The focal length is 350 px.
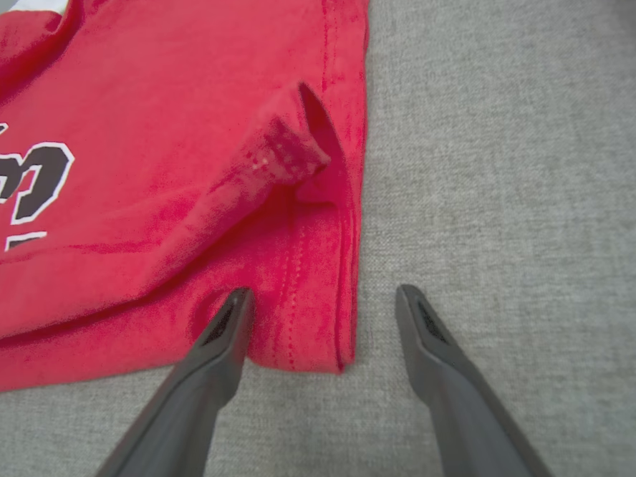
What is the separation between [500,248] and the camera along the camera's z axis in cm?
9.3

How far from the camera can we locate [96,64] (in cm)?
20.0

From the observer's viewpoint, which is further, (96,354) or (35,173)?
(35,173)

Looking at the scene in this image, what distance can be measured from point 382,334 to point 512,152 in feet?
0.212

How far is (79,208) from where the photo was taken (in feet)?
0.505

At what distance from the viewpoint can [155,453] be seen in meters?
0.057

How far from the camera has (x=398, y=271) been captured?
0.323 ft

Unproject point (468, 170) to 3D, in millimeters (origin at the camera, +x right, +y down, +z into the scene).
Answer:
(44, -20, 104)

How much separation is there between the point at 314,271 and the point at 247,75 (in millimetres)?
93

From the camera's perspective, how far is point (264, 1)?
171mm

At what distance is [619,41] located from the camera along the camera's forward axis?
0.108 meters

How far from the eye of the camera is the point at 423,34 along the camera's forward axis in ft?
0.433

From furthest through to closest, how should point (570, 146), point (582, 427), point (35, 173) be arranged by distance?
point (35, 173), point (570, 146), point (582, 427)

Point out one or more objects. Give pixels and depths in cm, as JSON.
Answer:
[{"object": "hem", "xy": [319, 328], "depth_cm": 9.7}]

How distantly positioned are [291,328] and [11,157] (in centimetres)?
18.7

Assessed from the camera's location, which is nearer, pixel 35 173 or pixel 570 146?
pixel 570 146

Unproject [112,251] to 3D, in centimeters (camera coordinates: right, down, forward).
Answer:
(-7.9, 0.5, 13.4)
